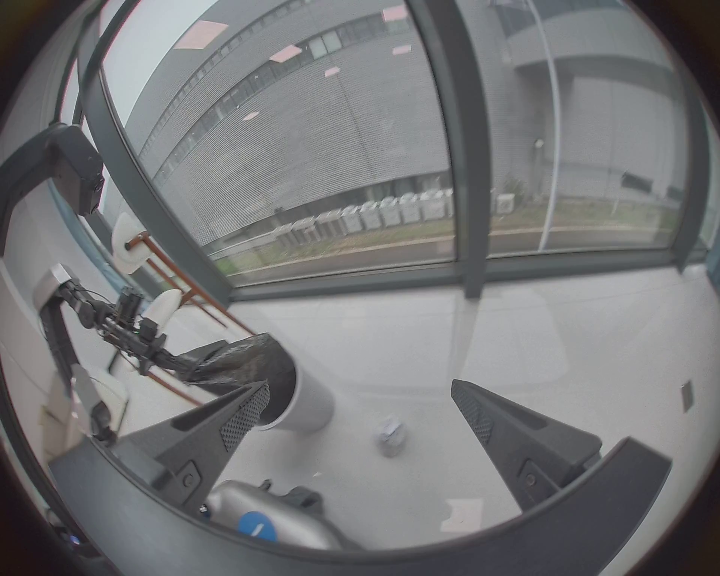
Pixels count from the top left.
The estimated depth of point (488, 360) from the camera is 49.9 cm.
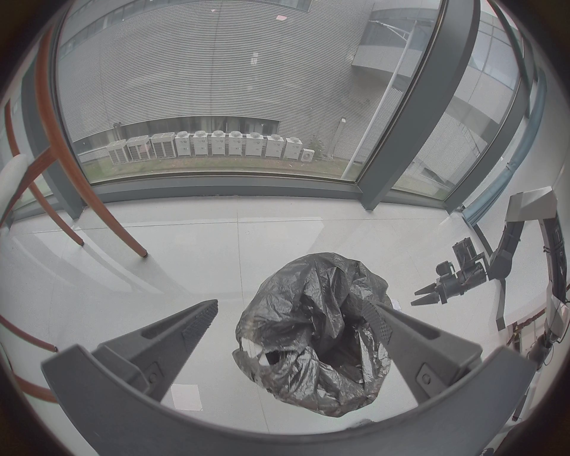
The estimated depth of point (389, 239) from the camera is 66.1 cm.
